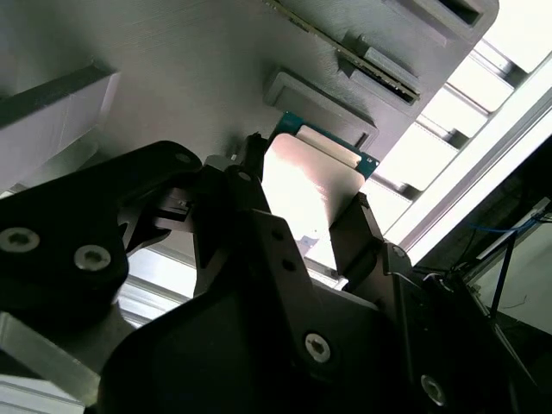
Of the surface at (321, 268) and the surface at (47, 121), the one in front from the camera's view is the surface at (47, 121).
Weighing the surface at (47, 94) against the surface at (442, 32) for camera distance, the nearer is the surface at (47, 94).
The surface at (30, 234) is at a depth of 66 mm.
